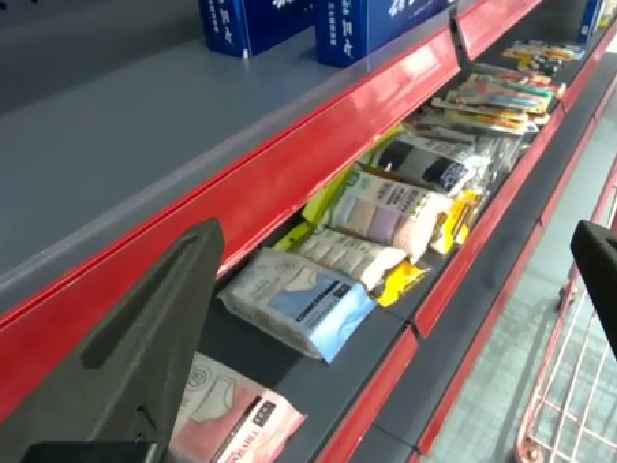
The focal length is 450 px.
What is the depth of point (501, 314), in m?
1.31
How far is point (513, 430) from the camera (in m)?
1.09
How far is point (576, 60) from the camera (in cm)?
137.1
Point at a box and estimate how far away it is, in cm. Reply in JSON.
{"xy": [247, 25], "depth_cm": 30.4}
